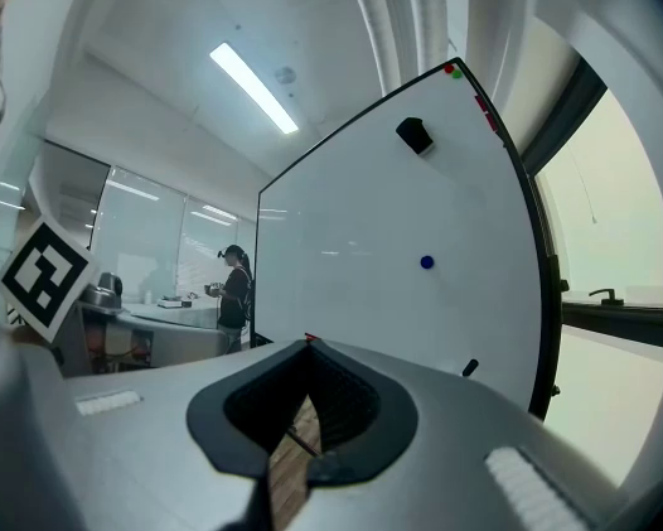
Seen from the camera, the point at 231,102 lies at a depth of 174 cm.
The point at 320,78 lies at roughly 156 cm from the camera.
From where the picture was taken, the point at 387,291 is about 51 cm away.
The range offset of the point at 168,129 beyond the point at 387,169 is 115 cm.
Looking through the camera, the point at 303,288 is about 76 cm away.
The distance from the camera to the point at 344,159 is 63 cm.
